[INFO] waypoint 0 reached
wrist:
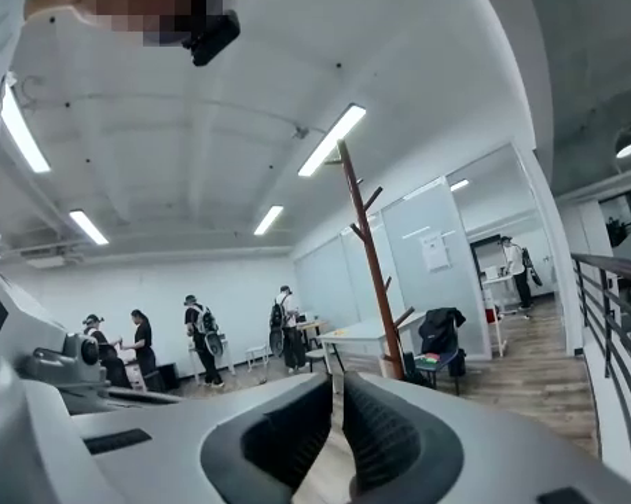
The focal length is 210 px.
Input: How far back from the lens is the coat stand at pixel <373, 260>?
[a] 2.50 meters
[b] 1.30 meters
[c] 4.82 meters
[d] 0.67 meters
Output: d
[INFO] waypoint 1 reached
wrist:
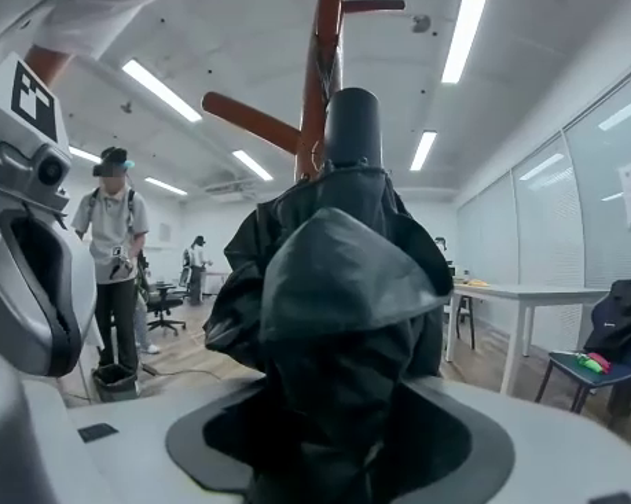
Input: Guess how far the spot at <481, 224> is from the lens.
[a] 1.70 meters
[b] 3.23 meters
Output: b
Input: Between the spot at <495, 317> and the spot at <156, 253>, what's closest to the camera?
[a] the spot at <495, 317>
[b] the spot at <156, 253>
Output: a
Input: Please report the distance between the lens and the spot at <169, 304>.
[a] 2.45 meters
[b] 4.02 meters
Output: a
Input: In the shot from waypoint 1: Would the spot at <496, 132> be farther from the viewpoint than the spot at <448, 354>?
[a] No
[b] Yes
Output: b
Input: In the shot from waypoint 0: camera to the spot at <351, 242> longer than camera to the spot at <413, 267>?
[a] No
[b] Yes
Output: b
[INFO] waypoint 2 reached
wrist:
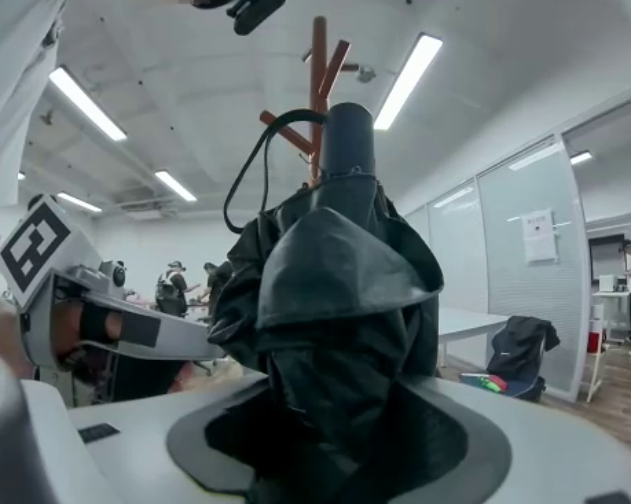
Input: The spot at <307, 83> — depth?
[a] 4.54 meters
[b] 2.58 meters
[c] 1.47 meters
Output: b
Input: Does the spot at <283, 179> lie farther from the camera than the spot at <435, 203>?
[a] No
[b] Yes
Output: b
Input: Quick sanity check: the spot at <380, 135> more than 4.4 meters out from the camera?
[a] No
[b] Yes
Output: a
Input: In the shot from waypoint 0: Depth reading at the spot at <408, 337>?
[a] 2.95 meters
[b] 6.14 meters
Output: a
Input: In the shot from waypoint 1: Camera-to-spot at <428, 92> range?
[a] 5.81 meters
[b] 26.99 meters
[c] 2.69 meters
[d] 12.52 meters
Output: c
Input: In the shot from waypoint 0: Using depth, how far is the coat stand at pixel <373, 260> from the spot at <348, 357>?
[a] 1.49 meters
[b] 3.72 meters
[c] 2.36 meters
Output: b
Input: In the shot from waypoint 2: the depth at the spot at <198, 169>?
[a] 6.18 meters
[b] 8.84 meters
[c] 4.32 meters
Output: c
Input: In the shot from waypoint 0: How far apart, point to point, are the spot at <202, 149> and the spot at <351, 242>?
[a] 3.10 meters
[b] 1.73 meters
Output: a
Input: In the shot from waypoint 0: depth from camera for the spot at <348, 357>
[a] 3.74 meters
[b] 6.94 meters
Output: a
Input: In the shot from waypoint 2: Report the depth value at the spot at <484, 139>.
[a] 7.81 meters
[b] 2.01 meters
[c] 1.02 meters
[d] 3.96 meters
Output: b
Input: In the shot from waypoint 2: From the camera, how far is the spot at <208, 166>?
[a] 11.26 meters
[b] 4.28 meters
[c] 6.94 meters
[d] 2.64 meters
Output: b
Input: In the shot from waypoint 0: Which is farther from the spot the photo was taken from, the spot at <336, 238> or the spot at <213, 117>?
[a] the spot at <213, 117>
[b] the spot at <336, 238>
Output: b
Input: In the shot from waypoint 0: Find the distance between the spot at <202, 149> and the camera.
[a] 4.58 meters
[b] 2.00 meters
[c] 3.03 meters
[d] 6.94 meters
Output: c
